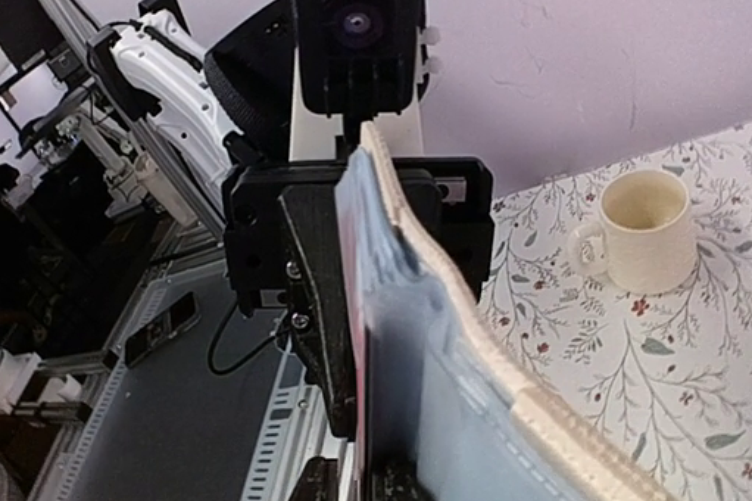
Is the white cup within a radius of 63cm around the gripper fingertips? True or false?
True.
